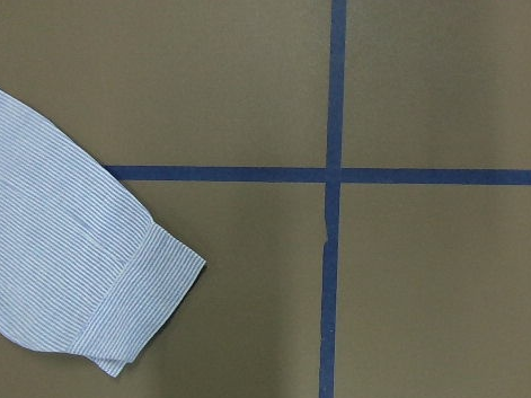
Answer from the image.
- the cuff at (x=148, y=291) est. width: 4.2 centimetres
- the cuff at (x=148, y=291) size along longest axis: 10.2 centimetres
- Euclidean distance the cuff at (x=148, y=291) to the striped shirt at (x=53, y=253): 7.3 centimetres
